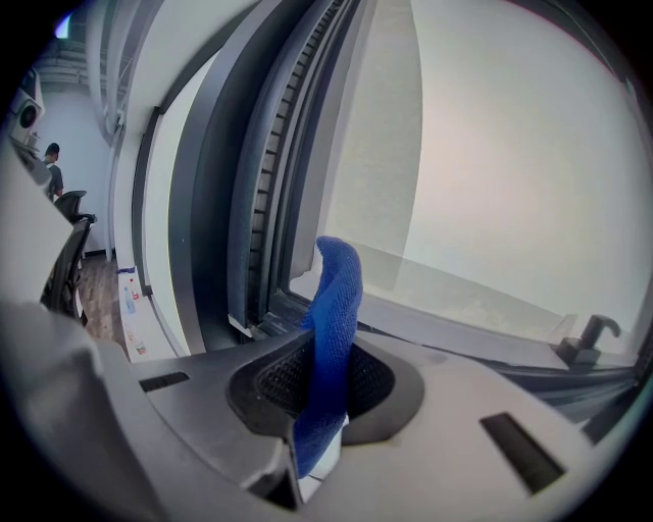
The blue woven cloth located at (332,327) — depth? Answer in inches. Just the number.
3.1

Checking: how far is the blue woven cloth located at (332,327) from point (390,298)? Answer in inches. Just the number.
3.6

Tell me the distance from the viewpoint to point (432,190). Answer in inches. Just the number.
4.7

I'd like to know how much farther point (390,298) is than point (325,123) from where the camera is. Answer in inches. Just the number.
1.4

Point (344,117) — depth? Answer in inches. Just the number.
5.3

Point (194,217): less than 2 inches from camera?
No.

Give me the range from the camera to point (337,203). Answer in inches. Just the number.
6.2

